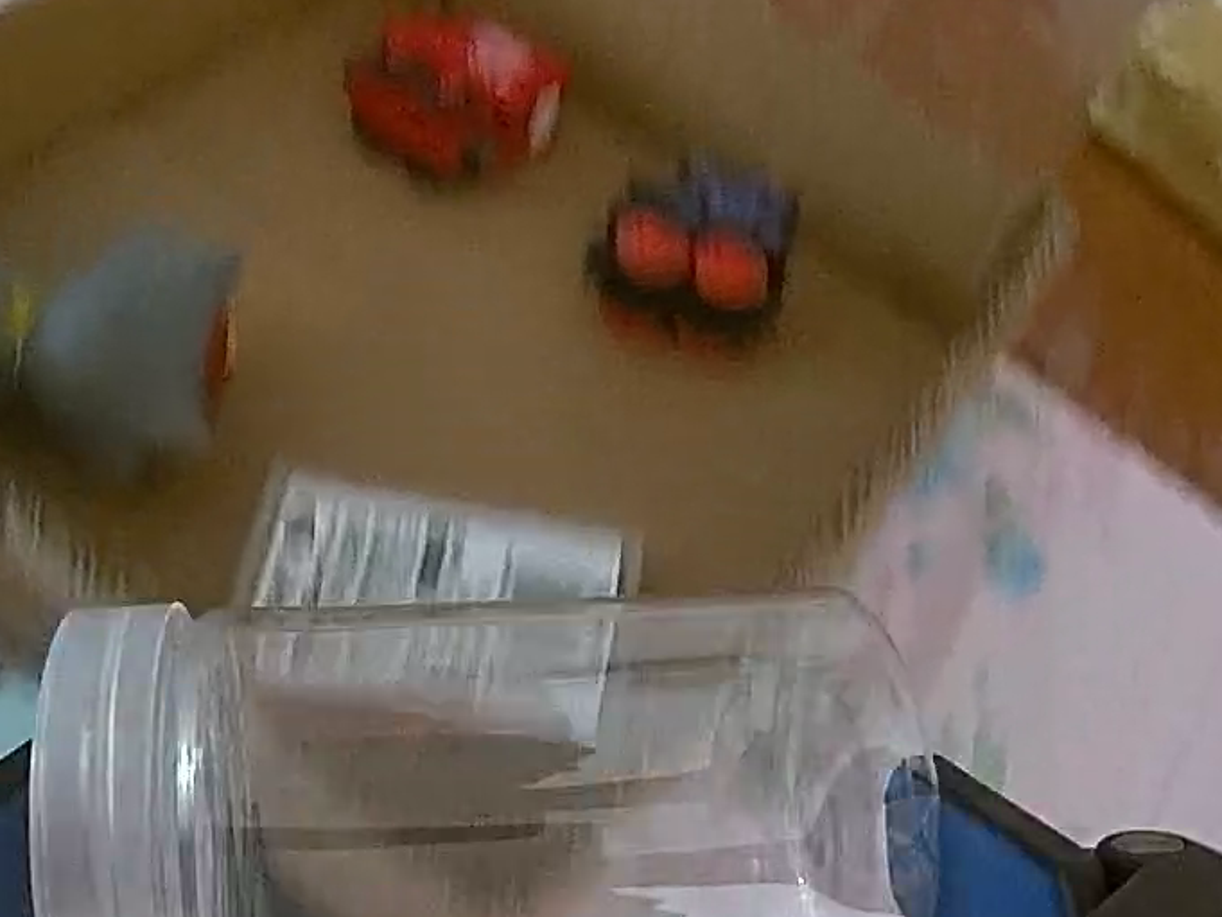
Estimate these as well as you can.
1. Give me the width of the red toy car at x=453, y=97, please.
63 millimetres
2. Depth to the box at x=424, y=341, please.
351 millimetres
3. Estimate depth: the red toy car at x=453, y=97.
366 millimetres
